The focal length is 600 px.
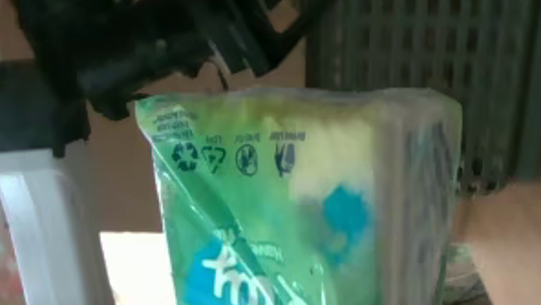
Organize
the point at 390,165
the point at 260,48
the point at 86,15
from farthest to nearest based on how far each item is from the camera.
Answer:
the point at 86,15, the point at 260,48, the point at 390,165

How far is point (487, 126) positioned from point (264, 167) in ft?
1.996

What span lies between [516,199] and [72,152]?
0.535 m

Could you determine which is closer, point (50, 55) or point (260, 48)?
point (260, 48)

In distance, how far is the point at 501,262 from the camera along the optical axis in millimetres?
785

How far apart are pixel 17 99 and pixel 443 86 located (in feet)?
1.330

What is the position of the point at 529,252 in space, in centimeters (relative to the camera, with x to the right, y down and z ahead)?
(31.4, 12.2, 67.8)

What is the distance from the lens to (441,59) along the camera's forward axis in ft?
2.028

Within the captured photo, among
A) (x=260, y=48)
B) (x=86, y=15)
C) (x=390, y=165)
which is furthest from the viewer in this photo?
(x=86, y=15)

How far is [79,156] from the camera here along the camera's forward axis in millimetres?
487

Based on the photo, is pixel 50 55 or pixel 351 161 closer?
pixel 351 161

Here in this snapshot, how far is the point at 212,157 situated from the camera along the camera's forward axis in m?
0.100

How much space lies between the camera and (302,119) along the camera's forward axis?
8.9 centimetres

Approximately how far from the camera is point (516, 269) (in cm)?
72.2

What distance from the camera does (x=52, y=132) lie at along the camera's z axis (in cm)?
47.0

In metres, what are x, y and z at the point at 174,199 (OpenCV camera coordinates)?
(-0.016, 0.008, 0.108)

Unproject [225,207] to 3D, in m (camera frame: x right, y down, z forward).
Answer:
(-0.007, 0.009, 0.100)

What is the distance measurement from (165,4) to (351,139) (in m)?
0.380

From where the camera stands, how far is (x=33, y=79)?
462mm

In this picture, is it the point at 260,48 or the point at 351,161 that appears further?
the point at 260,48

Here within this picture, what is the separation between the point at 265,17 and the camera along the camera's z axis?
39.9 cm

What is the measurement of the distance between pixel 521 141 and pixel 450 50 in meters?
0.144

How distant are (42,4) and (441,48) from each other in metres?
0.374
